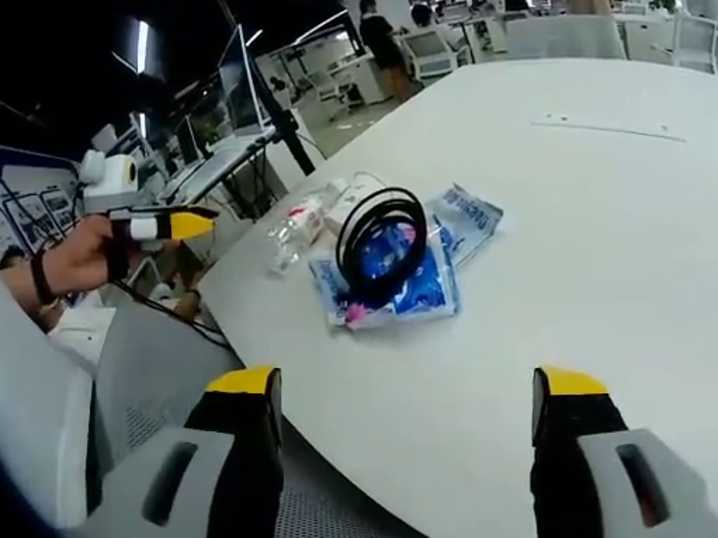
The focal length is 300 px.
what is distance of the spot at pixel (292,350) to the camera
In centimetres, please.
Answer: 30.9 cm.
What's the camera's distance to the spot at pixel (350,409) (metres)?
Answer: 0.233 m.
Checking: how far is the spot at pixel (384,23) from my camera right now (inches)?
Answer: 100.1 in.
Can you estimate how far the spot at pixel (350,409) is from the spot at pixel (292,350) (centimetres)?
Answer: 10.4 cm.
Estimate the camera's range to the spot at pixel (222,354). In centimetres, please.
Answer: 35.9 cm.
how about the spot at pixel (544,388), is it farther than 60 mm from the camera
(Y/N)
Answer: Y.
